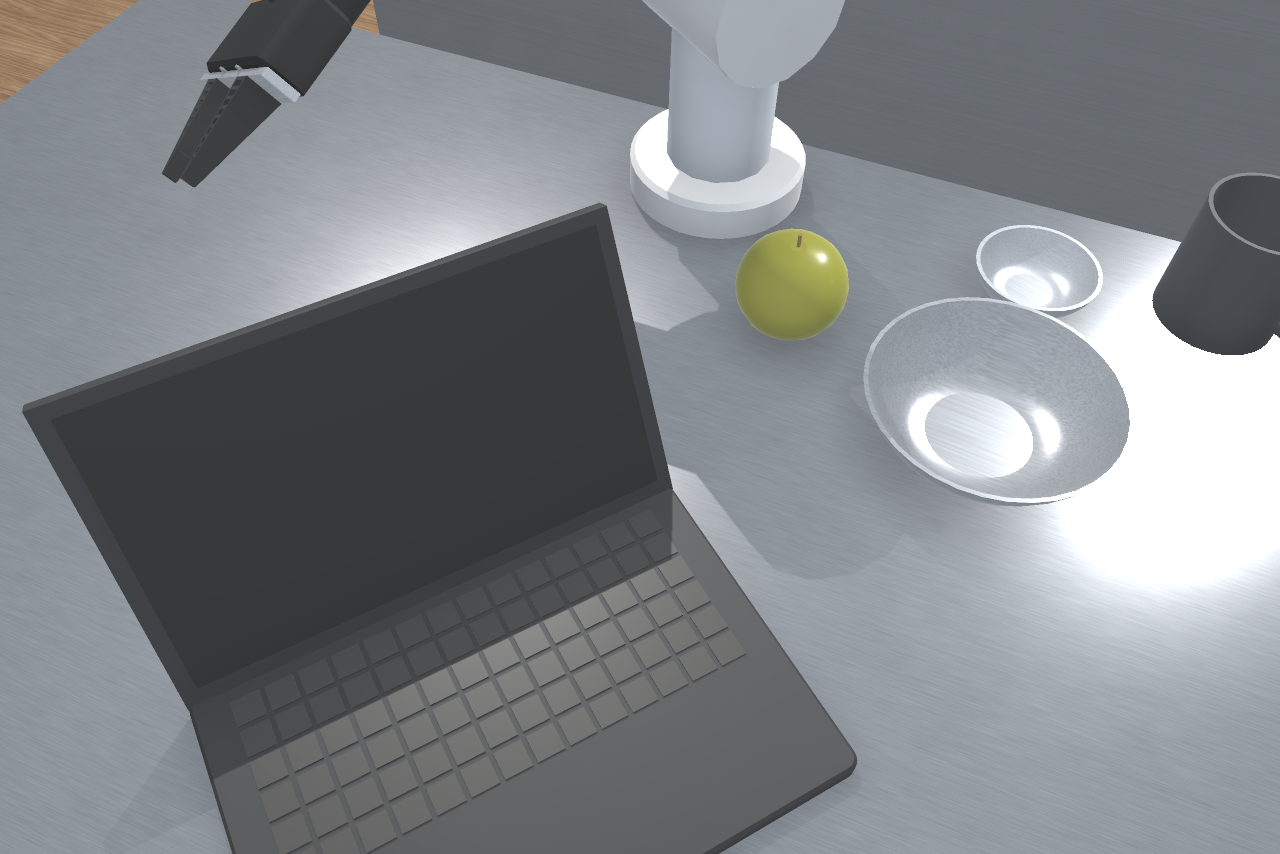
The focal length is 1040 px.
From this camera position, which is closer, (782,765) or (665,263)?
(782,765)

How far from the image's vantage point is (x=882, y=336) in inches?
27.29

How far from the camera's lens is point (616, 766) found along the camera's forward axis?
54.9 cm

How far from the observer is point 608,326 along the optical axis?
1.966 feet

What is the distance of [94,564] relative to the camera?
63.4 centimetres

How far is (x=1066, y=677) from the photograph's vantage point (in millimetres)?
597

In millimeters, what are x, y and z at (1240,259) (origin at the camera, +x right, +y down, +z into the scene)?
(399, -111, 692)

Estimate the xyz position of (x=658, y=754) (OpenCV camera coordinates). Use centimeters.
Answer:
(1.0, 17.4, 55.4)

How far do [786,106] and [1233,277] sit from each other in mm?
676

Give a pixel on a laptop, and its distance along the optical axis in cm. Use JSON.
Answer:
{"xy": [442, 572], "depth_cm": 60.6}

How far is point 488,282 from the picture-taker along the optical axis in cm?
55.8

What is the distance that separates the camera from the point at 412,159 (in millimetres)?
876

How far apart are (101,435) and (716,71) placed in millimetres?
465

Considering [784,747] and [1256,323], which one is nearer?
[784,747]

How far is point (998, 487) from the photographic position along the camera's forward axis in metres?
0.671

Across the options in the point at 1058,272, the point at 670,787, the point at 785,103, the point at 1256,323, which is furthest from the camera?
the point at 785,103

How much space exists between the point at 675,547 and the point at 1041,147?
802mm

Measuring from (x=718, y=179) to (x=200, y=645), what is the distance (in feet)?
1.623
